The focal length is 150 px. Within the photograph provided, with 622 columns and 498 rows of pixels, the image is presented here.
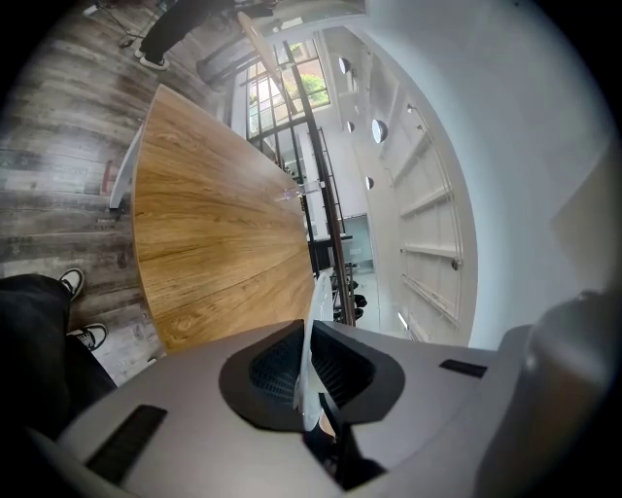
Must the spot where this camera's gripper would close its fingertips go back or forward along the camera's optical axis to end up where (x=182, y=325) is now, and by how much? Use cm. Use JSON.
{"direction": "forward", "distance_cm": 8.9}

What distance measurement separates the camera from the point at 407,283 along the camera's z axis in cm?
467.0

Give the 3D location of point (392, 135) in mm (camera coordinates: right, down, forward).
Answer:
(2437, -3366, 3395)

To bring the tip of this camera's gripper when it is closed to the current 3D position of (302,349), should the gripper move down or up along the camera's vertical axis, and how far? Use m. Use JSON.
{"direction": "down", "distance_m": 0.022}

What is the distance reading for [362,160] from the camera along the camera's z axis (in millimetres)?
4902

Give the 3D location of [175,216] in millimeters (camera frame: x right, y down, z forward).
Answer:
(-260, -62, 221)

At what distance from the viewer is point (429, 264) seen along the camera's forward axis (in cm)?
351.8

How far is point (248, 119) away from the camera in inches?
52.45

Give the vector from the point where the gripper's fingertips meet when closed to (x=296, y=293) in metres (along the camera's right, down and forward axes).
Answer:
(-0.077, 0.179, 0.627)

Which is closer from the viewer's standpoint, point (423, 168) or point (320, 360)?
point (320, 360)

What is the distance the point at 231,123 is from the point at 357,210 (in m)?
5.054

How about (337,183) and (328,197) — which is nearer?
(328,197)

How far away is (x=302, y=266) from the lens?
0.888m

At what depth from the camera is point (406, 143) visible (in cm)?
301.5

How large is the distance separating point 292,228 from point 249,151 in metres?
0.447

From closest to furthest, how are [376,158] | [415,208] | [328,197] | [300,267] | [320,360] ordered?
[320,360] < [300,267] < [328,197] < [415,208] < [376,158]

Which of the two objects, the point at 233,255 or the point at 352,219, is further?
the point at 352,219

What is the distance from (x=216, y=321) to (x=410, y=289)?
19.109ft

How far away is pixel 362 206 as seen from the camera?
5381mm

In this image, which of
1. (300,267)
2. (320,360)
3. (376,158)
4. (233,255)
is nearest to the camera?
(320,360)

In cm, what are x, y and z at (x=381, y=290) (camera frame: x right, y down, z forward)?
(286.3, 169.3, 544.8)

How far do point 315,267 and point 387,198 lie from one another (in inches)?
199.23

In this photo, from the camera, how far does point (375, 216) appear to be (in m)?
5.132

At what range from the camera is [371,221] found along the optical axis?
5.201 m

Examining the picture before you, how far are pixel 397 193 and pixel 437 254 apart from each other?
9.100ft

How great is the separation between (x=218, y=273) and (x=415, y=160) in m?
4.862

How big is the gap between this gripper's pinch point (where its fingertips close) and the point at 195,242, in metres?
0.300
